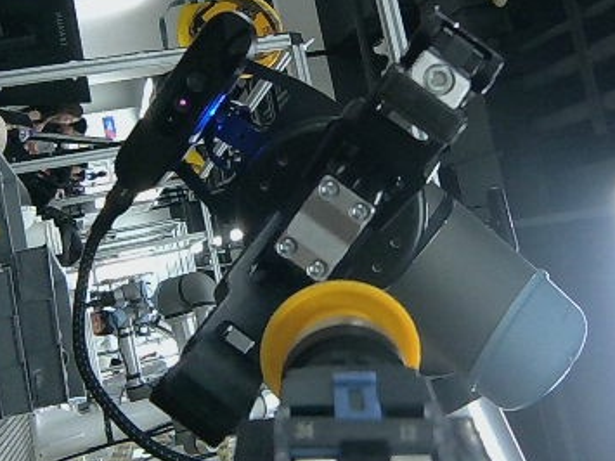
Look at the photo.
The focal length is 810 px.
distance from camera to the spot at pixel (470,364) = 0.443 m
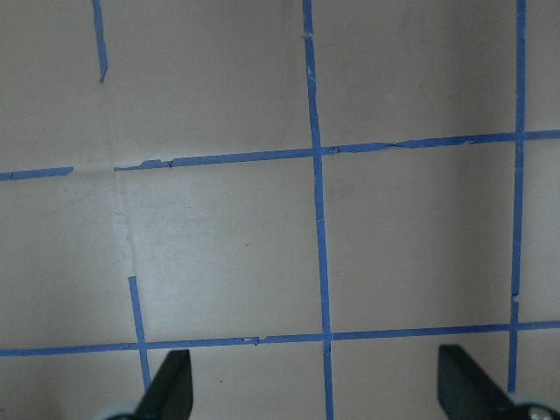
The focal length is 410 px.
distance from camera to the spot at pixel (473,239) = 0.500 m
